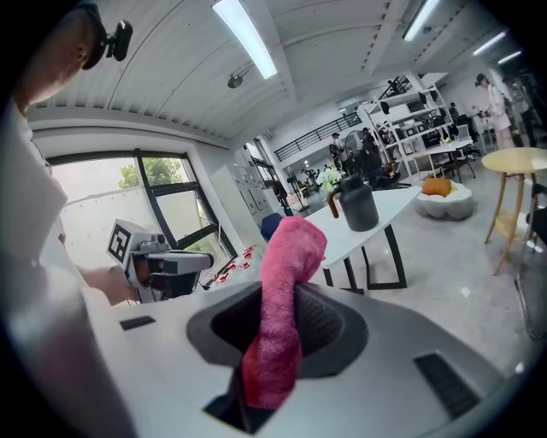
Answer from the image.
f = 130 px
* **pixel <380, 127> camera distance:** 2.0 metres
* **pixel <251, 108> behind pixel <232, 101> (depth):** 0.4 metres
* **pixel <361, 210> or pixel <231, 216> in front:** pixel <361, 210>
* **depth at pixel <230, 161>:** 2.9 metres
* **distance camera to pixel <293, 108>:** 2.3 metres
